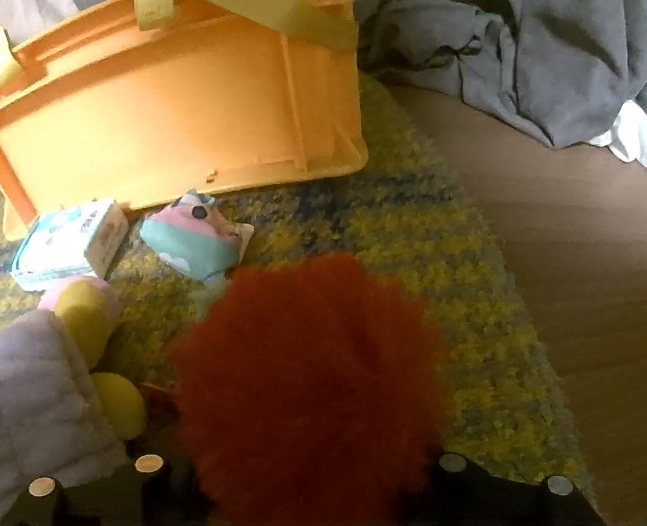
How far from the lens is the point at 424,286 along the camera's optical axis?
6.64 inches

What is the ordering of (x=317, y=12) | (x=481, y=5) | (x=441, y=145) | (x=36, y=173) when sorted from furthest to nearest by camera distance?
(x=481, y=5) > (x=441, y=145) > (x=36, y=173) > (x=317, y=12)

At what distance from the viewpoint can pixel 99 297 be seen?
0.130 meters

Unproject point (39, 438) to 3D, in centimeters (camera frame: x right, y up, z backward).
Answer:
(-8.0, -4.8, -7.5)

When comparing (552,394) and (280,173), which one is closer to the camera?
(552,394)

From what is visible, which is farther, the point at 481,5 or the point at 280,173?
the point at 481,5

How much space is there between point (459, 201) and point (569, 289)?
82 mm

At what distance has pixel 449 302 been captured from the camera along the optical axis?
16.1 centimetres

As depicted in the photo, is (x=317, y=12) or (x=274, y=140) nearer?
(x=317, y=12)

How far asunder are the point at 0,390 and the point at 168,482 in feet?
0.193

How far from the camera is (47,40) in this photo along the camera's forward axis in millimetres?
138

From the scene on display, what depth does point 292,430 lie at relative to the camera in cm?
7.3

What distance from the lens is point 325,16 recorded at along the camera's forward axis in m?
0.156

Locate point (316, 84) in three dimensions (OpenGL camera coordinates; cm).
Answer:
(-0.3, 9.9, -19.2)

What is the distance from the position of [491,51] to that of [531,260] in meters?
0.276

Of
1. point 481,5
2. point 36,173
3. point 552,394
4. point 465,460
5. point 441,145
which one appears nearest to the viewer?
point 465,460

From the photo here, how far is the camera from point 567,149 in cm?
26.7

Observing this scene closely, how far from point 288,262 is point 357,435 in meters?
0.122

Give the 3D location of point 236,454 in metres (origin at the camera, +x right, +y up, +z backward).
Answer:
(-0.018, -0.041, -0.072)

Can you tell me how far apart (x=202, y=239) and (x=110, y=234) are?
83mm

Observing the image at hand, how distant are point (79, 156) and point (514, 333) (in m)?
0.269

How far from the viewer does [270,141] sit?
0.219 meters

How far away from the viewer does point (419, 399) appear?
8.1 cm
